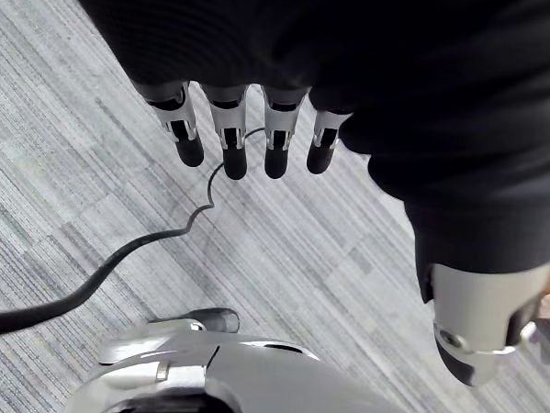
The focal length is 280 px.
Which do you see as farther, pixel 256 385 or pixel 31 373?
pixel 31 373

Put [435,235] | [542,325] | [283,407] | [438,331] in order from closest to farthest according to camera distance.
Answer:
1. [435,235]
2. [438,331]
3. [283,407]
4. [542,325]

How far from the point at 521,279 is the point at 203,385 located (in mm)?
199

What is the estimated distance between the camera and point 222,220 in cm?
61.3

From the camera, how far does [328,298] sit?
62.9 cm

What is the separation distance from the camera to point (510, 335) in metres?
0.094

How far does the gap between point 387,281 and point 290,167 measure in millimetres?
367

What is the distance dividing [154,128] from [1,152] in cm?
27.3

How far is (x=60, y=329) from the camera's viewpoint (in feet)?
1.662

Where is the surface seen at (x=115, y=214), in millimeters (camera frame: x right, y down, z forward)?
(-316, 16, 567)

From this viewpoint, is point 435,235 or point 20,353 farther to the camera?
point 20,353

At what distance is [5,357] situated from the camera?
480 millimetres

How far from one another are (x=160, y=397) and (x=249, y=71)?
22.2cm

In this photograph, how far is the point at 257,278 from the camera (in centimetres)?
60.5

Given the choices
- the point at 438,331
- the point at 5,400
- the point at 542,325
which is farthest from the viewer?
the point at 542,325

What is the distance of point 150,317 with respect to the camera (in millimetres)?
544

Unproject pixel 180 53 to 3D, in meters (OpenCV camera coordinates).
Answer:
(-0.024, -0.039, 0.074)

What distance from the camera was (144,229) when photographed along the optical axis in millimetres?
574

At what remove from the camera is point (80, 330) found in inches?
20.23

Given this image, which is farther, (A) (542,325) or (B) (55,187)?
(A) (542,325)

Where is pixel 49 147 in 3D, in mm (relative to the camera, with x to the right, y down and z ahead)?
(-440, -115, 566)

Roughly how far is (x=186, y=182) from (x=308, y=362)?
497mm

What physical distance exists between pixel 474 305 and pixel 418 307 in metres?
0.688
